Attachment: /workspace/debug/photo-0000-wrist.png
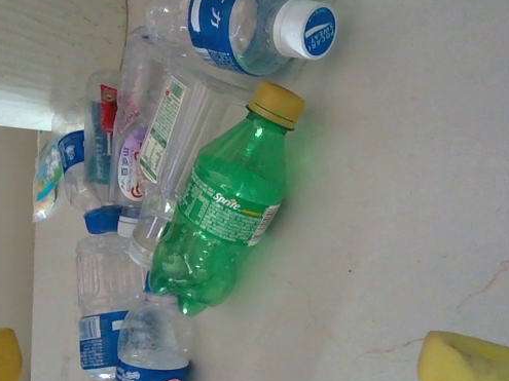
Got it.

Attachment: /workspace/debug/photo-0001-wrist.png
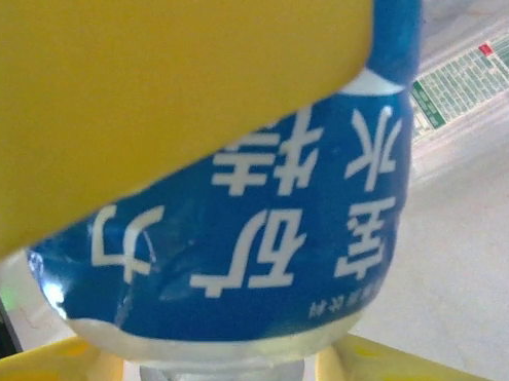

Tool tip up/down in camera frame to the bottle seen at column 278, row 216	up
